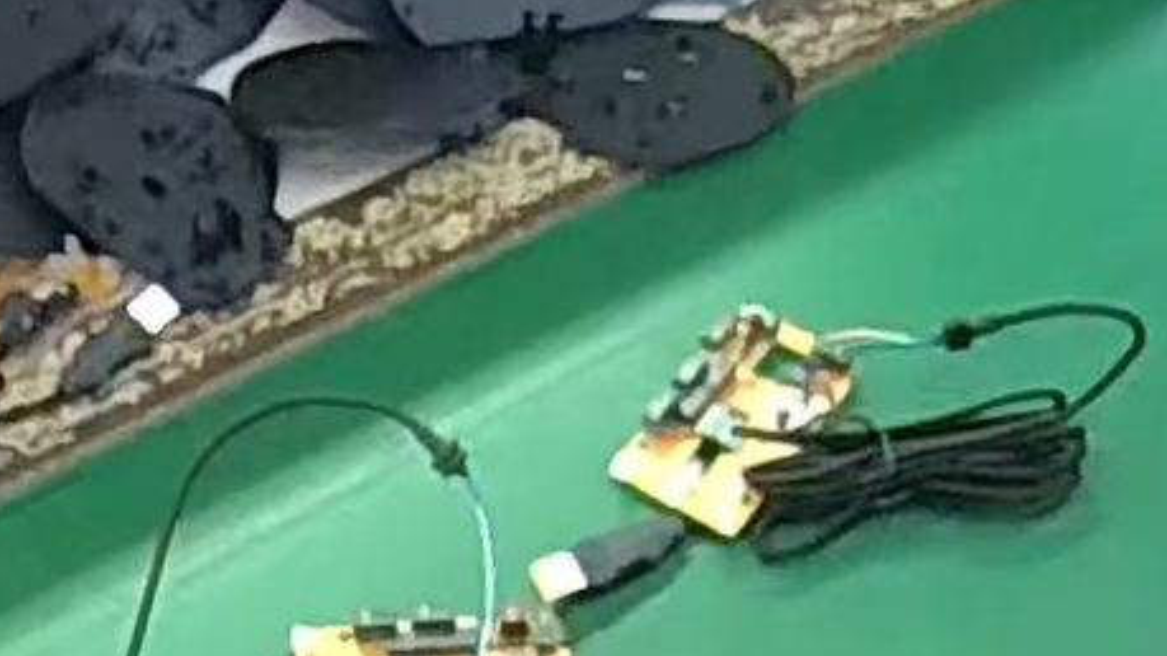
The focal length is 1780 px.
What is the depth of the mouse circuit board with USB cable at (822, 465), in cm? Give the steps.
Edges: (530, 578), (1145, 325)
True span ≈ 20.1 cm
Span in the image = sqrt((1145 - 530)^2 + (578 - 325)^2) = 665 px
Distance = focal length * true span / span in the image = 1780 * 20.1 / 665 = 53.8 cm
